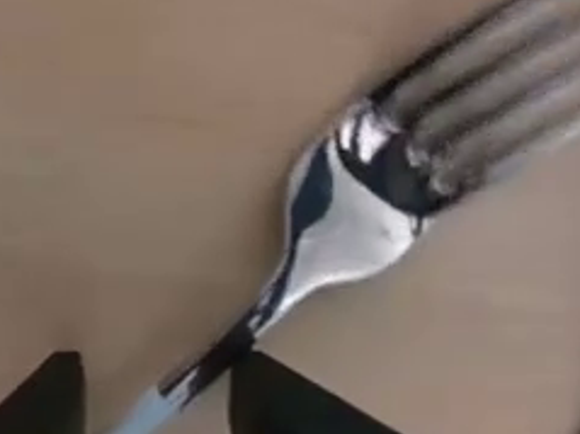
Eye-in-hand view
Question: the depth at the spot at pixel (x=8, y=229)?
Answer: 0.09m

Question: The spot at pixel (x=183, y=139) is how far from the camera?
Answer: 0.10m

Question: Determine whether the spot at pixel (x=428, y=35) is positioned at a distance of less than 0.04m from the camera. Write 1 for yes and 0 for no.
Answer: 0

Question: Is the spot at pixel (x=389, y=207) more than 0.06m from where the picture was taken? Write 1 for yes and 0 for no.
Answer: 1

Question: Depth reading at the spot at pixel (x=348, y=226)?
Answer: 0.11m

